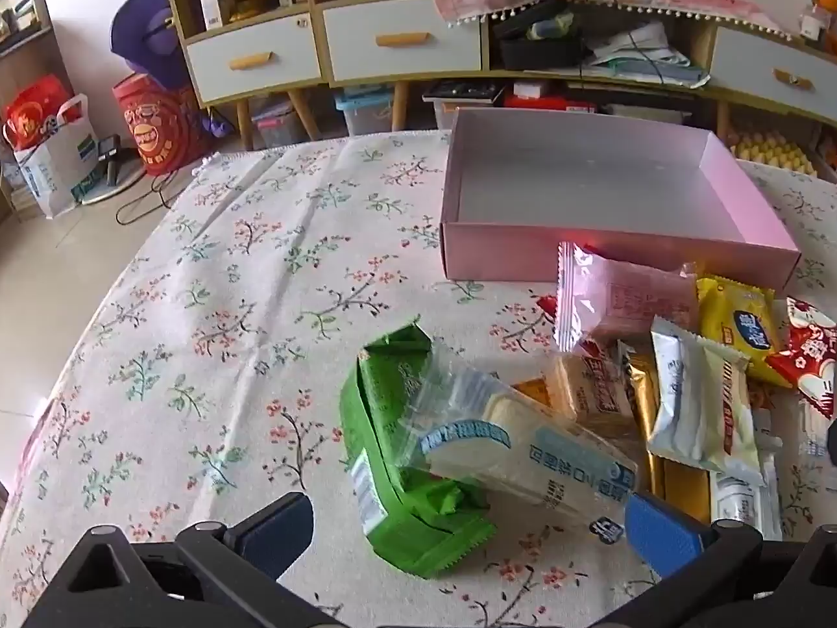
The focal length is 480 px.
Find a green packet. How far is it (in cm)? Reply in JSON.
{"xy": [420, 520], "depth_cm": 17.2}
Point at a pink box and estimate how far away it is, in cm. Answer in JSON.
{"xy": [643, 191], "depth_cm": 38.1}
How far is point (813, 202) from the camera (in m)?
0.391
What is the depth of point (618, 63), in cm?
89.4
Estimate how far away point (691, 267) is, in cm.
28.7
